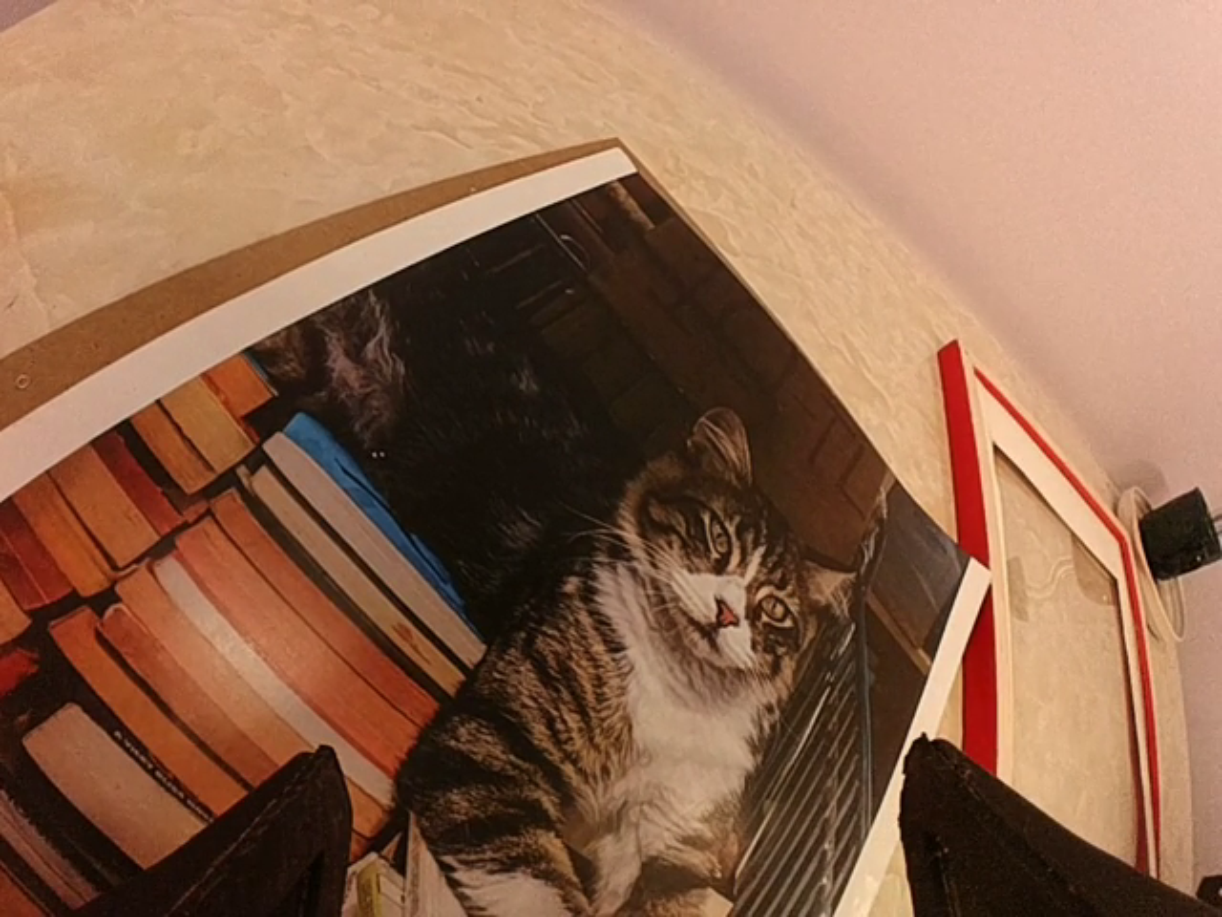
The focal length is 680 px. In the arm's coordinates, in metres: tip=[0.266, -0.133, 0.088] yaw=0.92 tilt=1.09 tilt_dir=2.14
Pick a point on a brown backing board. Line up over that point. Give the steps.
Brown backing board: pixel (115, 341)
Going straight down, the gripper lands at: (446, 797)
Error right in the image: about -0.112 m
Error up in the image: about 0.102 m
Image right, in the arm's axes = (cos(yaw), sin(yaw)) = (cos(0.92), sin(0.92)) = (0.606, 0.796)
Image up, in the arm's axes = (-sin(yaw), cos(yaw)) = (-0.796, 0.606)
Move = error right * image right + error up * image up = -0.112 * (0.606, 0.796) + 0.102 * (-0.796, 0.606) = (-0.149, -0.027) m
Target = tip + move = (0.266, -0.133) + (-0.149, -0.027) = (0.117, -0.160) m
Length of the move = sqrt((-0.149)^2 + (-0.027)^2) = 0.151 m
Lined up to begin with (within 0.02 m)? 0.151 >= 0.02, so no
